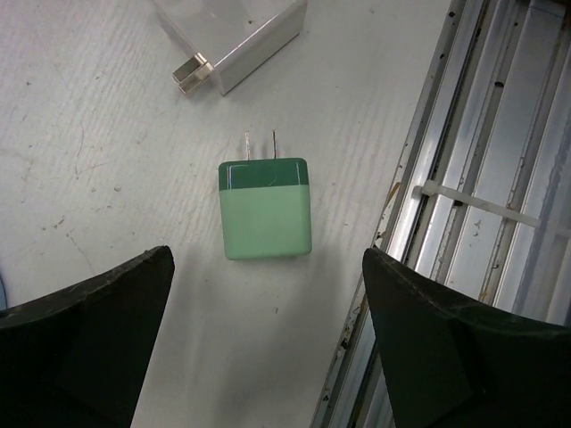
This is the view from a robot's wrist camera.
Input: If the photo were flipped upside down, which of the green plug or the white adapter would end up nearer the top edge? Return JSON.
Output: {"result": "the green plug"}
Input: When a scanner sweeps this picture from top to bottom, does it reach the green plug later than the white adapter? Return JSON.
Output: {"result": "yes"}
